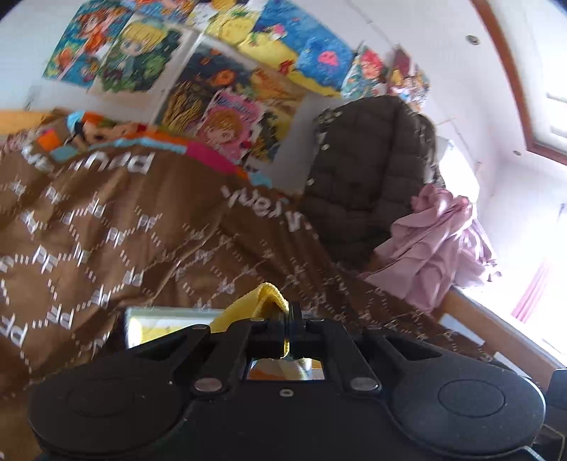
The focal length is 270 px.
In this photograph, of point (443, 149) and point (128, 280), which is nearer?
point (128, 280)

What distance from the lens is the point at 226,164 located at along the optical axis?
0.682 metres

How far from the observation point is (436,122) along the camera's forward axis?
150.0 centimetres

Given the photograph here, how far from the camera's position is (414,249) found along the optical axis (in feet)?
2.054

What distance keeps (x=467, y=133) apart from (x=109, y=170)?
2417 millimetres

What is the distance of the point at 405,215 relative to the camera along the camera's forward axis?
0.729m

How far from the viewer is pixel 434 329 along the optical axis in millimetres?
504

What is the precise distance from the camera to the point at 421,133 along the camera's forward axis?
2.575ft

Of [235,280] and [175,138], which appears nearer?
[235,280]

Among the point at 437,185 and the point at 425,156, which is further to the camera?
the point at 437,185

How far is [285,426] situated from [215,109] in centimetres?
106.3

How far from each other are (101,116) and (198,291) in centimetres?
73.3

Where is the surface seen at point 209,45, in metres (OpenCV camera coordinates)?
(-0.300, -0.770, 0.775)

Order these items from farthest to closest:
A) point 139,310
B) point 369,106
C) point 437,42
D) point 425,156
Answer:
point 437,42 → point 369,106 → point 425,156 → point 139,310

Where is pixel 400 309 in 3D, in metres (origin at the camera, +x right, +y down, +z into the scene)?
(0.268, 0.151, 0.572)

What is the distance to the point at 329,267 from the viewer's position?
2.131ft

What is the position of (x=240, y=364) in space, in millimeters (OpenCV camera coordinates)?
(-14, 35, 71)

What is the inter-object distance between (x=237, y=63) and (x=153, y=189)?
723mm

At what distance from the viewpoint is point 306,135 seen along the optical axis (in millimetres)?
1134

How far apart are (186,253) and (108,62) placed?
85.2 cm

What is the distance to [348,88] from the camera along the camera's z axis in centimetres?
111.5

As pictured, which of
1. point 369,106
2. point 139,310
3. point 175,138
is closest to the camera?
point 139,310

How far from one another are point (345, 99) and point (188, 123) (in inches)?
29.07
